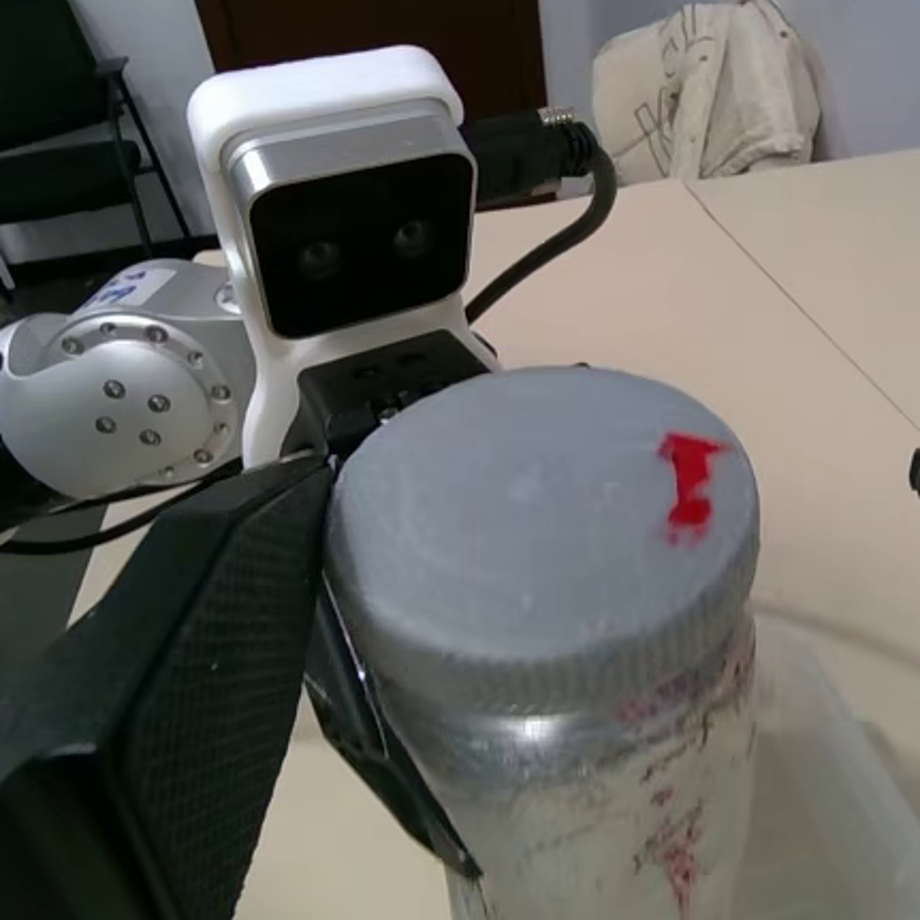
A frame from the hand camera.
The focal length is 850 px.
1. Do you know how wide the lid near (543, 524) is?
4.8 centimeters wide.
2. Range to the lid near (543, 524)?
It's roughly 9.1 centimeters from the lens.
